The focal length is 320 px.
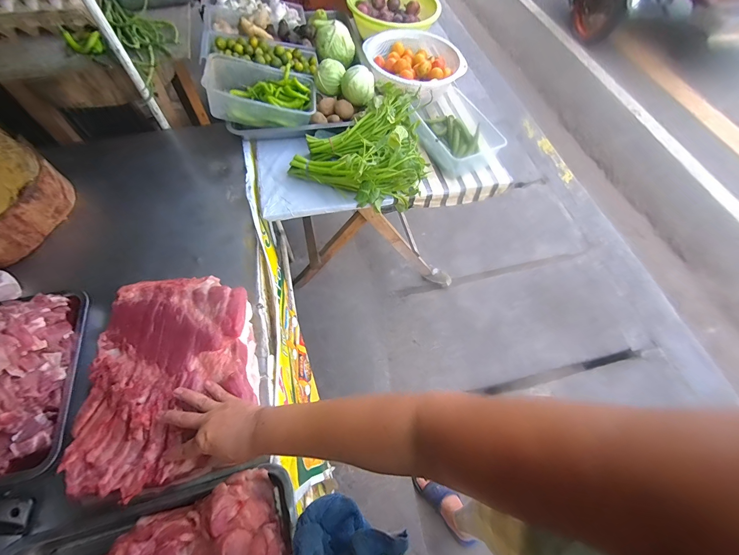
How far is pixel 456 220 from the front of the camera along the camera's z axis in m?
1.684

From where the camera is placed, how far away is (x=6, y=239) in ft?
2.006

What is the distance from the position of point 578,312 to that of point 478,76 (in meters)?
1.693

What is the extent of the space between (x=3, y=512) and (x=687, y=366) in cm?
205.2

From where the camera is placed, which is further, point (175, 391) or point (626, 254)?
point (626, 254)

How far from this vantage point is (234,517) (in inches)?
16.51

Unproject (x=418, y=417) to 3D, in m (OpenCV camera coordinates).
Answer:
(0.048, 0.137, 0.312)

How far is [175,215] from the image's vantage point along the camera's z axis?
0.710 metres

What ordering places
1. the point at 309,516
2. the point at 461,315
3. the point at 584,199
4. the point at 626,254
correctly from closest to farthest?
the point at 309,516
the point at 461,315
the point at 626,254
the point at 584,199

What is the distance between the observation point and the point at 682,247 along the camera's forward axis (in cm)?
176.5

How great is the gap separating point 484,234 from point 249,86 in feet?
4.137

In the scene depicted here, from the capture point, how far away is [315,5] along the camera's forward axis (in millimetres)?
1109

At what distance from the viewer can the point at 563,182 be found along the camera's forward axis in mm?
1848

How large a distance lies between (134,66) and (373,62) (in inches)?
22.05

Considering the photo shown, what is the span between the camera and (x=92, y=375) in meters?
0.498

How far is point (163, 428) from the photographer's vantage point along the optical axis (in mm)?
473

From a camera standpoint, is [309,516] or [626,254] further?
[626,254]

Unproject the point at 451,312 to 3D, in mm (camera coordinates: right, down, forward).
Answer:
(375, 158, 1465)

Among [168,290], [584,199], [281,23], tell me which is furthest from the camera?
[584,199]

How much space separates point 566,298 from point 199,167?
5.114 feet

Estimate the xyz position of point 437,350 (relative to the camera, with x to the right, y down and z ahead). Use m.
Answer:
(0.288, 0.311, 1.361)

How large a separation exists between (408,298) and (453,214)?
538 millimetres

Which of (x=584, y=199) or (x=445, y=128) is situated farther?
(x=584, y=199)
